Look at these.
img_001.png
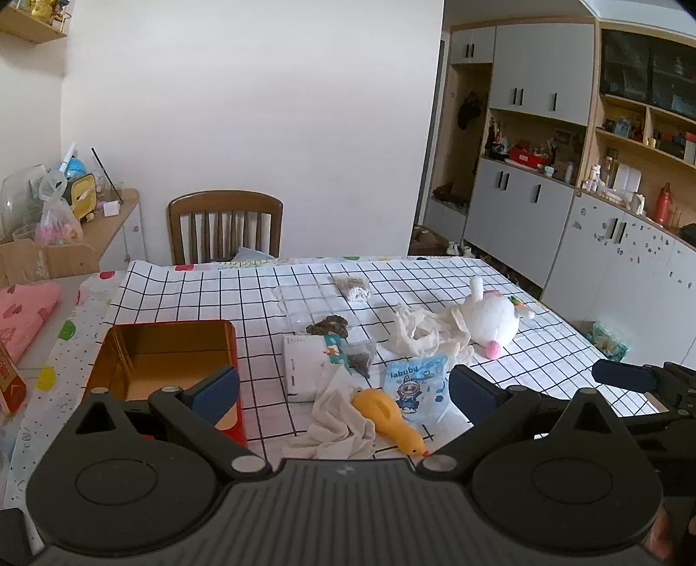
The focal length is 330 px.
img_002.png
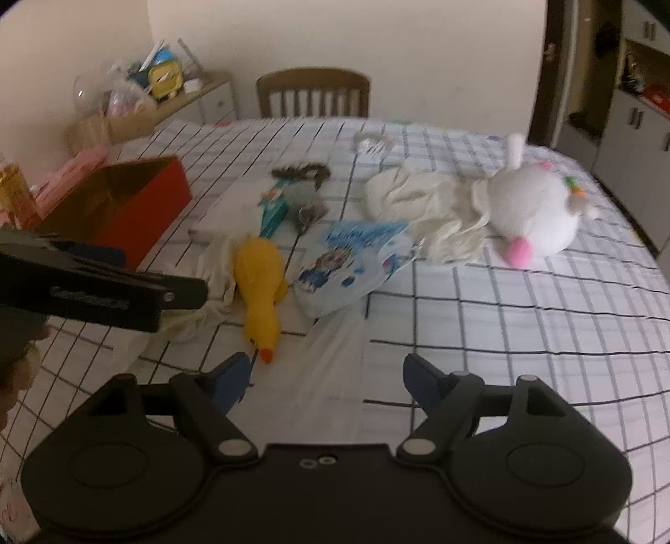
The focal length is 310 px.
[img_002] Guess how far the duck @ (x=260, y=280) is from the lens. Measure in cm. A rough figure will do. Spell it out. Twenty-three centimetres.
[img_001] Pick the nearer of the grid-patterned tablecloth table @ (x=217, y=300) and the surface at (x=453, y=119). The grid-patterned tablecloth table @ (x=217, y=300).
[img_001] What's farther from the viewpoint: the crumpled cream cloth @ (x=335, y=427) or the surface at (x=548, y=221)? The surface at (x=548, y=221).
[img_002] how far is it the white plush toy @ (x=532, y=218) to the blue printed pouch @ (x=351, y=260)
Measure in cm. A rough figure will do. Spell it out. Eighteen centimetres.
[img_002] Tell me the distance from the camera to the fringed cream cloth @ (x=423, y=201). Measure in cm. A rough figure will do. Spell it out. Thirty centimetres.
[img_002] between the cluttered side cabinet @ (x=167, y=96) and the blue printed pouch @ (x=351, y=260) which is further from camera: The cluttered side cabinet.
